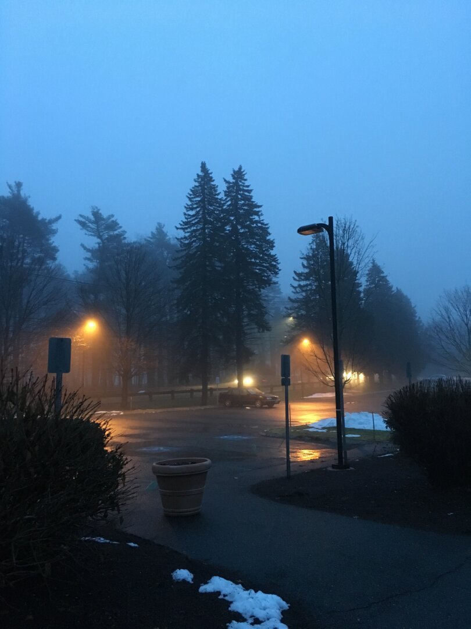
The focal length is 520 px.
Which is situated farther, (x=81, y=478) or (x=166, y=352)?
(x=166, y=352)

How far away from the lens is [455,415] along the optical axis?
7566 millimetres

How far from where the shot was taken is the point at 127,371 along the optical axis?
37562 millimetres

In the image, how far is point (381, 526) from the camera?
6.77 meters

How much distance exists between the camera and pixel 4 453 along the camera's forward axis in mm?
3467

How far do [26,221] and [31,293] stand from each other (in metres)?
22.7

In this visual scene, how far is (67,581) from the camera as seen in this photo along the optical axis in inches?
153

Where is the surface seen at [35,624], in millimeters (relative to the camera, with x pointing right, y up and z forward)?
(-1325, -2044, 3406)

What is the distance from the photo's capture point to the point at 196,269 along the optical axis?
42.9m

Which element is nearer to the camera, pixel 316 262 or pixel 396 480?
pixel 396 480

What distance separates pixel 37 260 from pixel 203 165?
19467 millimetres

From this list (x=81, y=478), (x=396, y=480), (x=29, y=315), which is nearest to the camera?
(x=81, y=478)

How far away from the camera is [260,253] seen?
45.4m

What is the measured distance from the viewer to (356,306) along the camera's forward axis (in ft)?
59.4

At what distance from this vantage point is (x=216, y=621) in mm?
3908

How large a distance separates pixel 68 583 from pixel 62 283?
4000 cm

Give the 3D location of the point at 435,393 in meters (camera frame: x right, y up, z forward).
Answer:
(3.16, -1.26, 8.16)

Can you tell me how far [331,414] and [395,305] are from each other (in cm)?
5272

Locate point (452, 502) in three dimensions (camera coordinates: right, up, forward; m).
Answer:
(3.26, -2.81, 7.73)

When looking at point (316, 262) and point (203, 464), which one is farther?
point (316, 262)

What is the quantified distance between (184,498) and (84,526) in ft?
11.5

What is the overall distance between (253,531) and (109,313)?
3756 centimetres

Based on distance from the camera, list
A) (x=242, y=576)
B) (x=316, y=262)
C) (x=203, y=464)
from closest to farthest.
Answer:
(x=242, y=576), (x=203, y=464), (x=316, y=262)
